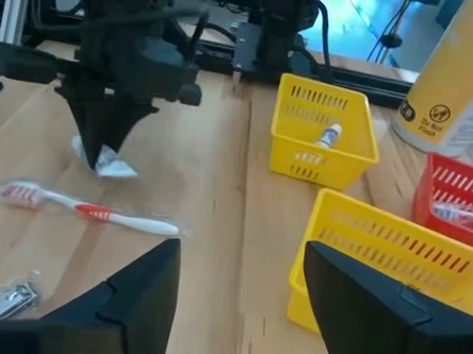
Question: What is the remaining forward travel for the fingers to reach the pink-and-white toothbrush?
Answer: 0.188 m along the approach axis.

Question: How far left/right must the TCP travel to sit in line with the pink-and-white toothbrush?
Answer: From here, 0.180 m to the left.

